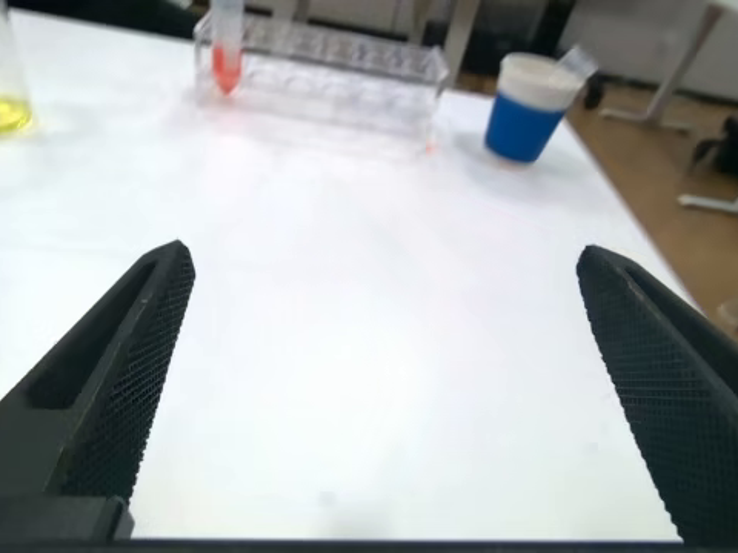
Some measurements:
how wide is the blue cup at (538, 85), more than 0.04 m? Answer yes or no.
Yes
